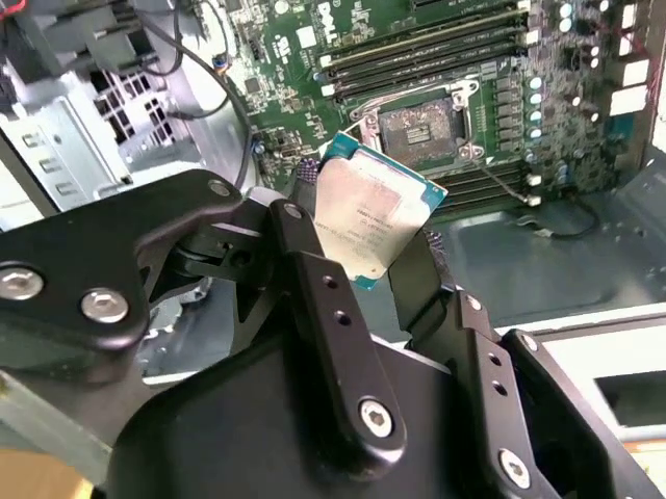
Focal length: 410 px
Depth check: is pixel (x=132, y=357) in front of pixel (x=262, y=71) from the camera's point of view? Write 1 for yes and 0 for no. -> 1
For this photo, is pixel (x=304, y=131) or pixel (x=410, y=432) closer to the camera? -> pixel (x=410, y=432)
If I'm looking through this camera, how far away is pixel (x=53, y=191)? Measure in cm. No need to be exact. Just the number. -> 30
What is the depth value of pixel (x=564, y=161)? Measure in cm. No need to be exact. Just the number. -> 35
